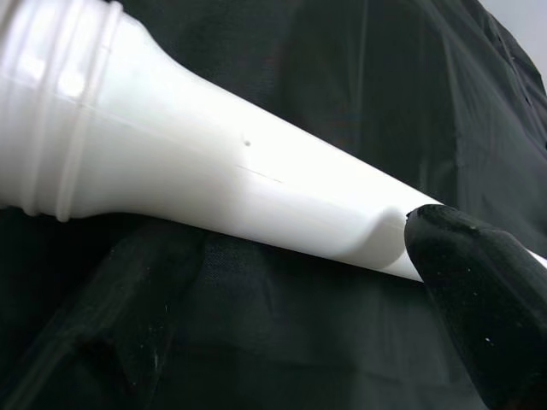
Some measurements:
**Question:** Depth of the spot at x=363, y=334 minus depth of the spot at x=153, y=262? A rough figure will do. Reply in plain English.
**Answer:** 6 centimeters, approximately.

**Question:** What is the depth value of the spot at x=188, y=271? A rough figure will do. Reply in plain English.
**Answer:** I'd say 8 centimeters.

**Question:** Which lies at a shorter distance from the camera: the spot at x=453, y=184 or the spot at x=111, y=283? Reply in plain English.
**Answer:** That's the spot at x=111, y=283.

